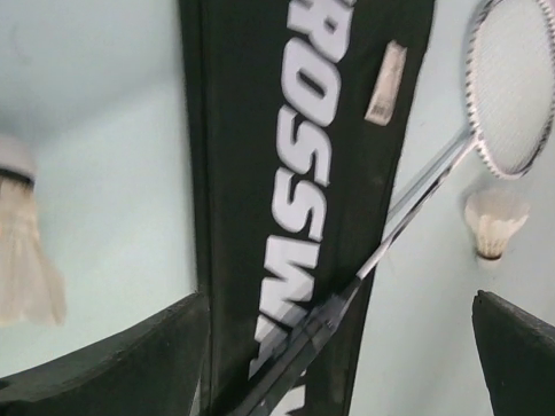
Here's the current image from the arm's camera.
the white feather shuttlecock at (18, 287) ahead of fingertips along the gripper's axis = 2cm
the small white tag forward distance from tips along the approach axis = 24cm
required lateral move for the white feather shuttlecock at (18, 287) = Left
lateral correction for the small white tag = Right
